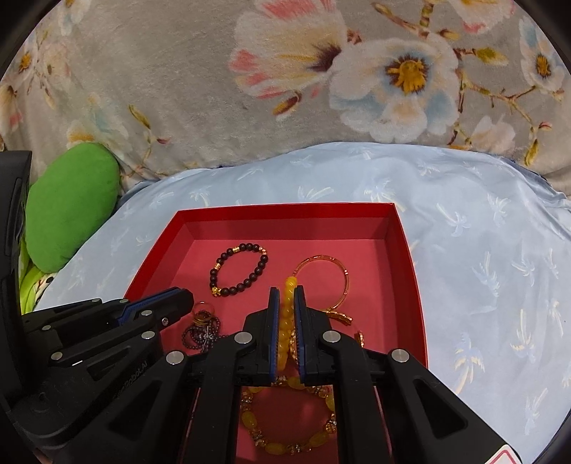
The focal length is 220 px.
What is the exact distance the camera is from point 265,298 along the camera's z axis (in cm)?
19.8

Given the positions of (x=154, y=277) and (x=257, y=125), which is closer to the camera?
(x=154, y=277)

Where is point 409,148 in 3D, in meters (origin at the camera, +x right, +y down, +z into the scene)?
(0.200, -0.149, 0.299)

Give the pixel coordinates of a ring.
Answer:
(203, 319)

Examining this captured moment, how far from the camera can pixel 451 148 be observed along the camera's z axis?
0.958 ft

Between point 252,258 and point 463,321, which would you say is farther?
point 252,258

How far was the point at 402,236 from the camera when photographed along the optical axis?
16.0cm

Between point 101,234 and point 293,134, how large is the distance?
413mm

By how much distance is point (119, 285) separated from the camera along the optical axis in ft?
0.764

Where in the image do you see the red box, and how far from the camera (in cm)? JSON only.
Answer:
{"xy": [286, 209], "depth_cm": 21.6}

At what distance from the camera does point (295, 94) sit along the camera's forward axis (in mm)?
286

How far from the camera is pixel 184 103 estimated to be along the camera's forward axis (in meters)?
0.300

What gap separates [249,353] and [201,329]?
0.125 m

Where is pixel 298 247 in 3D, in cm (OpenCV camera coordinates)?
(1.2, 0.8, 23.3)

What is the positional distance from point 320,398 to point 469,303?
0.512 feet

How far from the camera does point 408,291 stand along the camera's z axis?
139 mm

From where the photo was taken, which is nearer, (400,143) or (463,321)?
(463,321)

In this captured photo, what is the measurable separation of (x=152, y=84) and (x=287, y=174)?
0.296 metres

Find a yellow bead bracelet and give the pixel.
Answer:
[286,321]

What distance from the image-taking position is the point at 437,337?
0.137 meters
